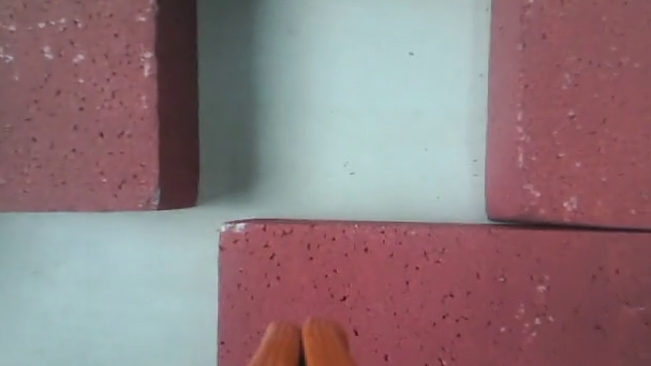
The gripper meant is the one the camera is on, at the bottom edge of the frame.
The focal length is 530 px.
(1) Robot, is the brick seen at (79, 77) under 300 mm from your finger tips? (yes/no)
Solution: Yes.
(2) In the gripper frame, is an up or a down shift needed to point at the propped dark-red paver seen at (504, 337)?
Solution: Down.
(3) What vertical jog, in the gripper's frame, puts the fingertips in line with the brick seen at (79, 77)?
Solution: 50 mm up.
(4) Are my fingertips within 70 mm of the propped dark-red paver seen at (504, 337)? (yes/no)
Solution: No.
